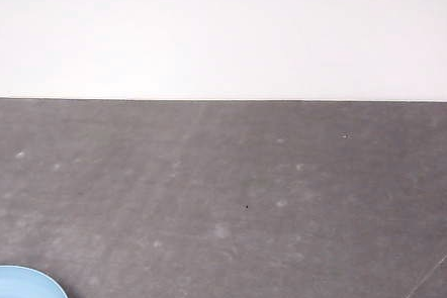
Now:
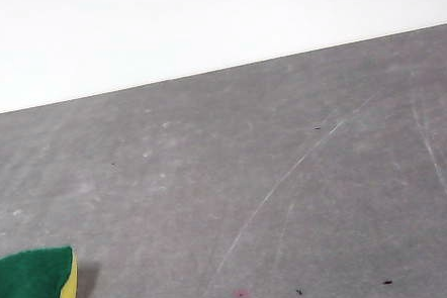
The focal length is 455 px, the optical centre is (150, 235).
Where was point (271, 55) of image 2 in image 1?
[415, 96]
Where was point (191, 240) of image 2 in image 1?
out of view
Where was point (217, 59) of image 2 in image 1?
[357, 89]
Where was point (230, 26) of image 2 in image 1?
[380, 61]
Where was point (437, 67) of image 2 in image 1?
out of view
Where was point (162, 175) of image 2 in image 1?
[298, 238]
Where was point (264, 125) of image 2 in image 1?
[404, 200]
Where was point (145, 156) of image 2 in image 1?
[279, 205]
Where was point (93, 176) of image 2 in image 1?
[228, 218]
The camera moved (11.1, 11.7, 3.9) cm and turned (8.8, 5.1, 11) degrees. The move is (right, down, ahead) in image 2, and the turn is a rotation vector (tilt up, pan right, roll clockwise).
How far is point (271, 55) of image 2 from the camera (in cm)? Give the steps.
In image 1: (415, 96)
Lens distortion: small
With the camera's turn undone = (415, 96) rotated by (-8.8, -5.1, -11) degrees = (332, 134)
Shift in y = 134 - 55 = 79 px
Pixels from centre = 134 - 235 = -101 px
Depth = (focal length · move down - pixels from centre · move ahead) / shift = (455 · 11.7 - (-101) · 3.9) / 79 = (5323.5 - (-393.9)) / 79 = 5717.4 / 79 = 72.4 cm
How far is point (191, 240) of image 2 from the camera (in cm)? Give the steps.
In image 1: out of view, so can't triangulate
Depth by eye ≈ 36.7 cm
